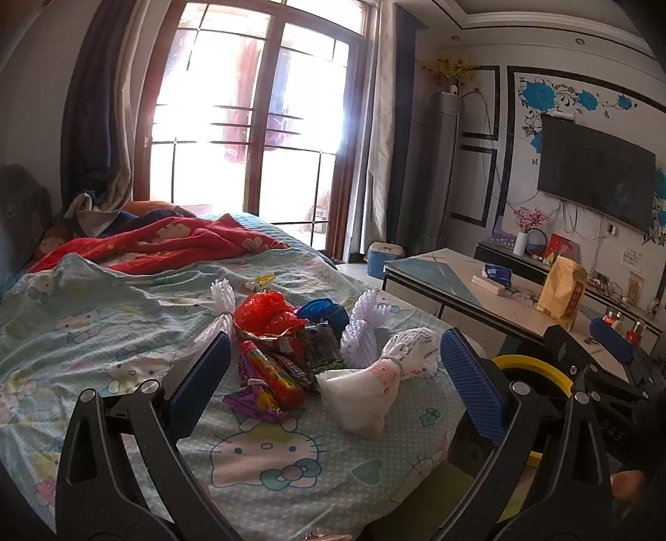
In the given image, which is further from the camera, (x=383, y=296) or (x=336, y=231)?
(x=336, y=231)

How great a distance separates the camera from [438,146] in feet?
6.928

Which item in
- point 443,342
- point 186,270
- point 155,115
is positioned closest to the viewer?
point 443,342

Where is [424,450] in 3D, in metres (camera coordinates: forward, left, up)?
(0.196, -0.092, -0.185)

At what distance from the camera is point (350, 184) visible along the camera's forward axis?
85.88 inches

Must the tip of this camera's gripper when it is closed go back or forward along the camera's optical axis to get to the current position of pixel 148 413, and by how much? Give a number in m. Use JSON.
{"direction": "back", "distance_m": 0.082}

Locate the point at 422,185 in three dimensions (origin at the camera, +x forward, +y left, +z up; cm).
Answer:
(231.0, -86.6, 78.0)

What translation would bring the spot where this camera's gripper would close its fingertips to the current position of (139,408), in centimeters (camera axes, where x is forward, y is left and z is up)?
(-8.2, 5.5, -0.6)

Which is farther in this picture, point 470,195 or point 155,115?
point 470,195

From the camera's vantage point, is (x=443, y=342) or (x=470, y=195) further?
(x=470, y=195)

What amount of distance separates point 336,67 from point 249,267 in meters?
2.122

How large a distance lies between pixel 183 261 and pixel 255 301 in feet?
0.893

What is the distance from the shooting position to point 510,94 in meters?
1.662

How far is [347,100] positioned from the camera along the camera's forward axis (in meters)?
1.887

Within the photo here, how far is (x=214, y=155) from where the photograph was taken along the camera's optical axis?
1.497 m

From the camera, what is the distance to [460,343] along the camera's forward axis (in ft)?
0.297

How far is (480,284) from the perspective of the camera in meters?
1.000

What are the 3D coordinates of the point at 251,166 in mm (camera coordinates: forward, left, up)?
(1653, 575, 701)

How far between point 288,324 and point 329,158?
202.8 centimetres

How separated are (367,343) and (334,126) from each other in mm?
2112

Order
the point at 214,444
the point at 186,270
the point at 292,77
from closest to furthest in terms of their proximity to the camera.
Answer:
the point at 214,444 < the point at 186,270 < the point at 292,77

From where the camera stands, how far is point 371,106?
1.870m

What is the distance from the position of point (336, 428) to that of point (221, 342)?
0.184 metres

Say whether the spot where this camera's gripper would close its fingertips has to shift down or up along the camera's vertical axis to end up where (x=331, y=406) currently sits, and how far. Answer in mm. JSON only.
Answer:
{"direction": "down", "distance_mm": 100}

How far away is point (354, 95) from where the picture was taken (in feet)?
6.203

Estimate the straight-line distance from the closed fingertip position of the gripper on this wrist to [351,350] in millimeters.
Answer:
165

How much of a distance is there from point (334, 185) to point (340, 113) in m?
0.657
